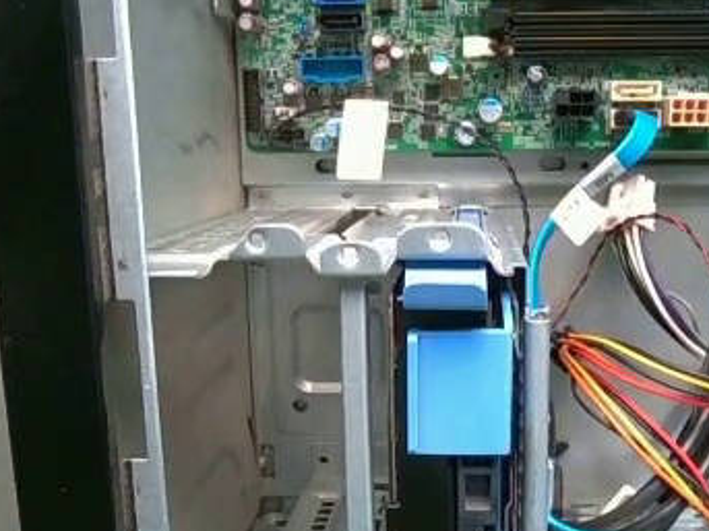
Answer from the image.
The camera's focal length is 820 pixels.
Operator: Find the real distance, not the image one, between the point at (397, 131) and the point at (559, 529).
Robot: 5.8in
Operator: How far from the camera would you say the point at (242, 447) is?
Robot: 11.7in
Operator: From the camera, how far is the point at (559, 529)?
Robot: 8.7in
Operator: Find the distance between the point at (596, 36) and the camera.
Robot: 10.7in
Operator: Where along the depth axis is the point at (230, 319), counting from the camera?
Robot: 11.8in
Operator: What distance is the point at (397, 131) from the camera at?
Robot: 11.5in
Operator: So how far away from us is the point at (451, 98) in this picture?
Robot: 11.3in
